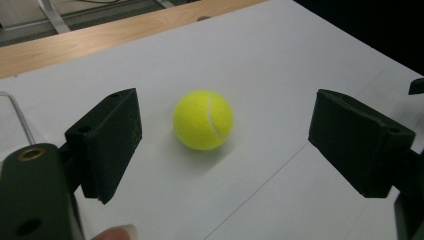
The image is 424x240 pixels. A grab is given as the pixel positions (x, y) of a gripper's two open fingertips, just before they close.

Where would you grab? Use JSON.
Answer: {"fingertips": [[162, 115], [240, 132]]}

